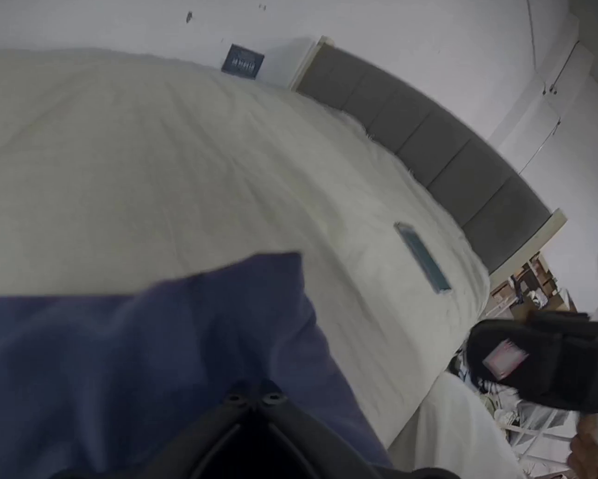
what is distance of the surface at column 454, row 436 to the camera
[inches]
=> 8.8 in.
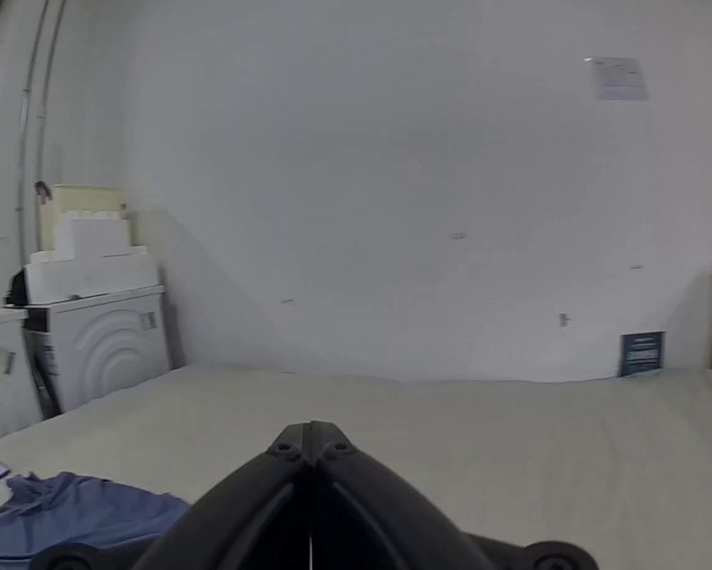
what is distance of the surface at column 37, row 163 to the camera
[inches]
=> 54.5 in.
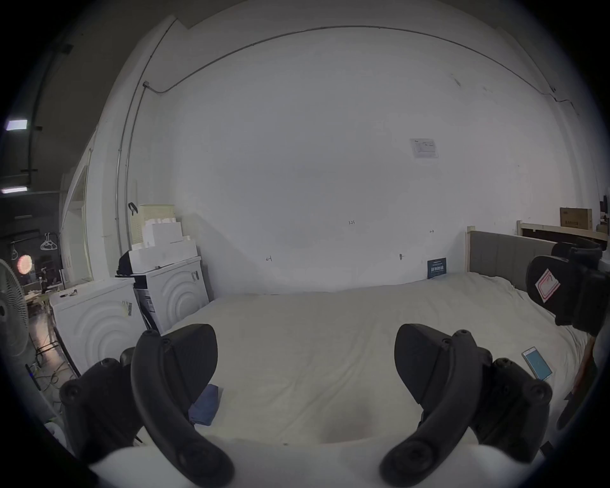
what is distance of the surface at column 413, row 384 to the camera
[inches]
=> 2.4 in.
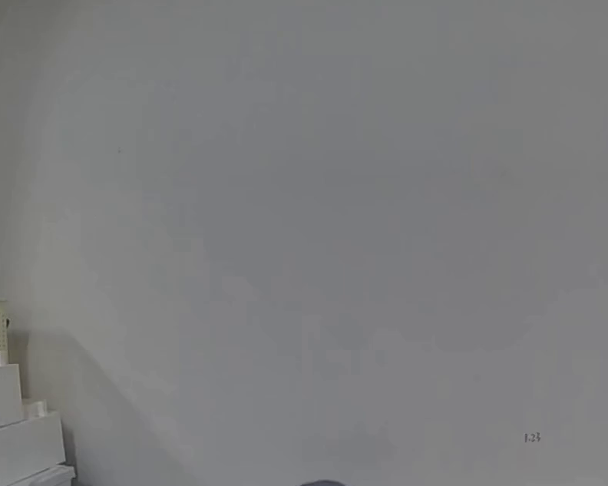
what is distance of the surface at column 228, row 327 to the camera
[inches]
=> 43.3 in.
